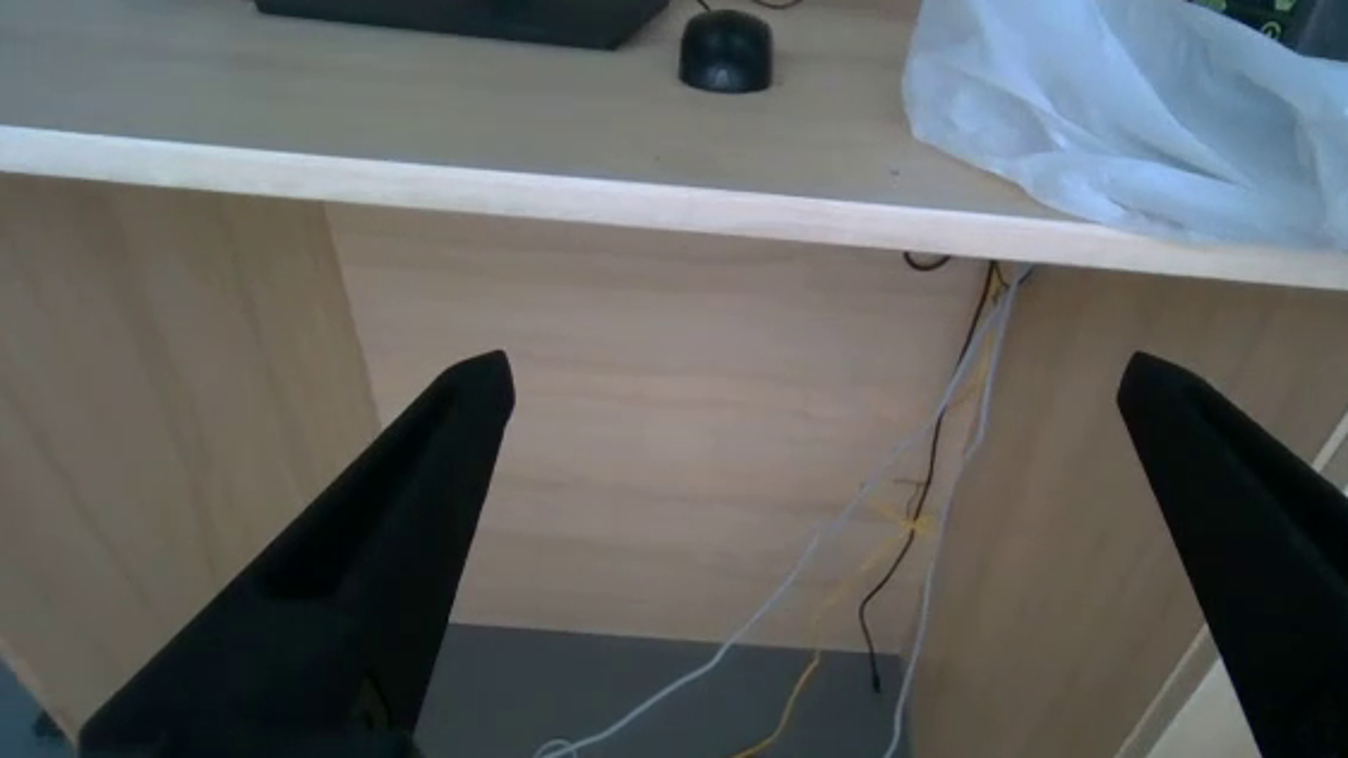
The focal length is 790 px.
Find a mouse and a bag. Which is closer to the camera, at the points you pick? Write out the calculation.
Mouse: at (725, 51), depth ~ 40.3 cm
Bag: at (1150, 128), depth ~ 28.7 cm
Depths: 28.7 < 40.3
Closer to the camera: bag
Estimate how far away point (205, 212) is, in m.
0.632
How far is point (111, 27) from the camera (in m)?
0.423
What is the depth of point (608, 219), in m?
0.310
